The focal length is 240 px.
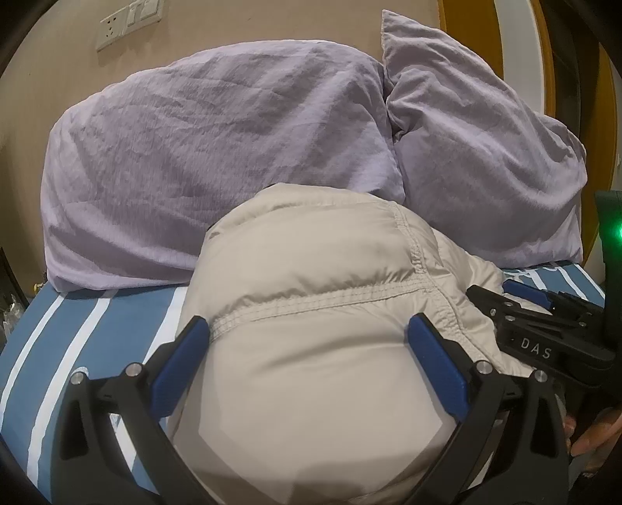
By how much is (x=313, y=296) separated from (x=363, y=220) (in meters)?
0.060

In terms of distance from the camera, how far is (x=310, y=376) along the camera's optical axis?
3.72 inches

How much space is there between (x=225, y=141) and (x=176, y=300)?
187mm

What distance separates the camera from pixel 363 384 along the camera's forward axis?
0.092 meters

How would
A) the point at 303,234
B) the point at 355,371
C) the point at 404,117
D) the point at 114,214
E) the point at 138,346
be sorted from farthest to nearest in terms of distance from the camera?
the point at 404,117 > the point at 114,214 > the point at 138,346 > the point at 303,234 > the point at 355,371

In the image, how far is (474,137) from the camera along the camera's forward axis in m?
0.222

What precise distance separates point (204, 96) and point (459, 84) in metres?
0.316

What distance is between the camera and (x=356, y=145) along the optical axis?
252 millimetres

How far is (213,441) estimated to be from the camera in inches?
3.02

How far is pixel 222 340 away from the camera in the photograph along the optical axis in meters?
0.110

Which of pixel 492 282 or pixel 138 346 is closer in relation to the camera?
pixel 492 282

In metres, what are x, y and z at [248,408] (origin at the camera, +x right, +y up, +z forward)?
(-0.027, -0.067, 0.086)

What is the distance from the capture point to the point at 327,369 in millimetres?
97

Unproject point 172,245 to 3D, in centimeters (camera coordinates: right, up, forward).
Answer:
(-15.8, 1.0, 24.4)

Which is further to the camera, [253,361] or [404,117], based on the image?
[404,117]

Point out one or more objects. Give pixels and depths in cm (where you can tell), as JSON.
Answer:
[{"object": "blue-and-white striped sheet", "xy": [78, 342]}, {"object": "beige quilted jacket", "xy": [311, 311], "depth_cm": 11.5}]

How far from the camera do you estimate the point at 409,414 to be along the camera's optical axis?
79 millimetres

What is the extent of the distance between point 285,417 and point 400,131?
32.6 centimetres
